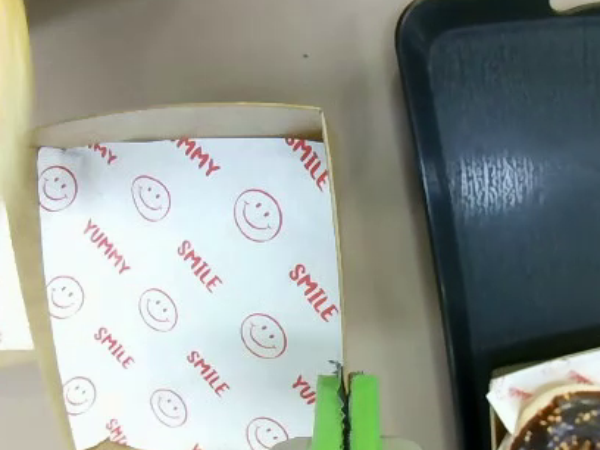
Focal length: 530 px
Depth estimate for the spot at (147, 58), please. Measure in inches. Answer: About 12.8 in.
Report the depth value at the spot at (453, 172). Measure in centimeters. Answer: 30.9 cm from the camera.
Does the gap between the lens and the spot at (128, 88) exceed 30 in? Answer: No.
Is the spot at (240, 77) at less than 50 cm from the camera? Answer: Yes.
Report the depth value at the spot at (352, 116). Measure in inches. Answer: I'd estimate 12.4 in.
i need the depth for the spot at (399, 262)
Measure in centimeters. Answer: 32.5 cm, roughly.
